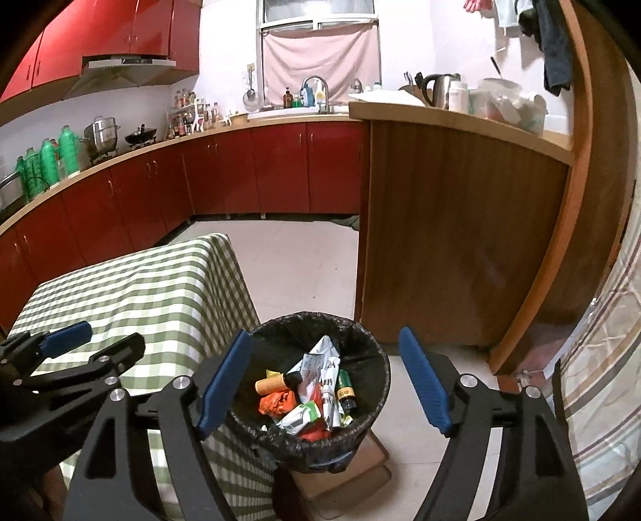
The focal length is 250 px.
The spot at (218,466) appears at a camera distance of 15.1 cm.
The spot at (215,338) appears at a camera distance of 29.5 cm.
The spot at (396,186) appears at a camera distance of 50.9 cm.
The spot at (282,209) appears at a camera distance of 179.4 cm.
